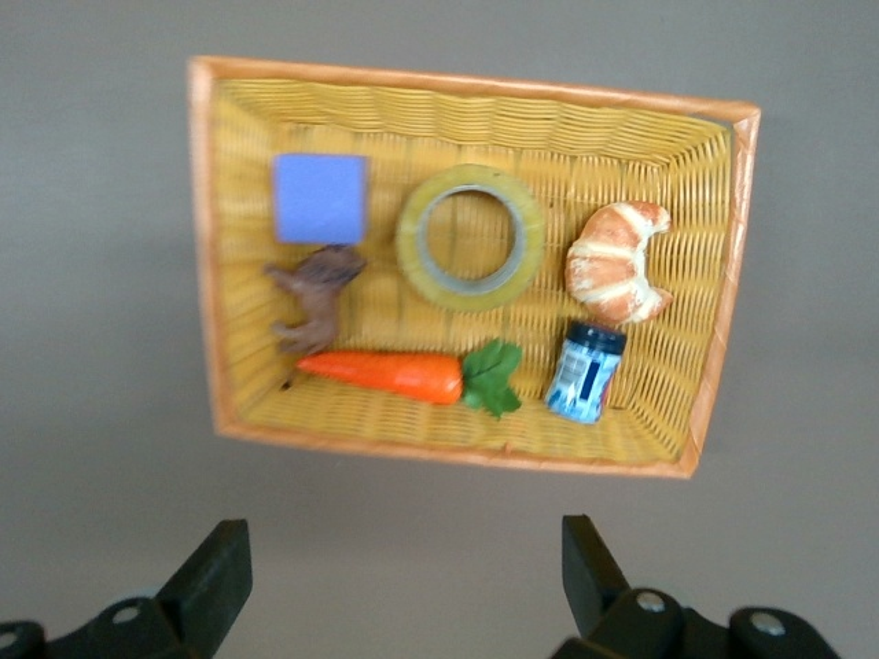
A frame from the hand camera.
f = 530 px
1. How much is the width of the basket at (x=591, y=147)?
0.400 m
